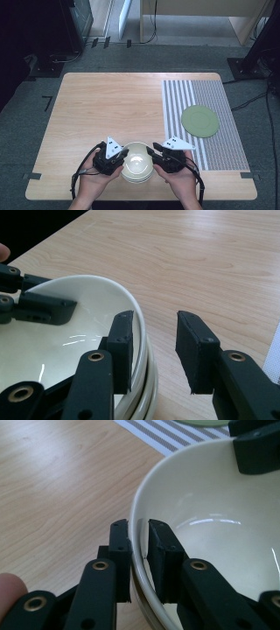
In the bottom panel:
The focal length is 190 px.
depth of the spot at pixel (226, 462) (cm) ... 14
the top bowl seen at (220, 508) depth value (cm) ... 17
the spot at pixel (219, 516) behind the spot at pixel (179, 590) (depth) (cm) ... 10
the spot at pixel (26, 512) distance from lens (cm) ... 22
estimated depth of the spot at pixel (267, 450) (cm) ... 10
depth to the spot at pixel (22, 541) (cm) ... 20
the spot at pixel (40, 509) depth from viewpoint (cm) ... 22
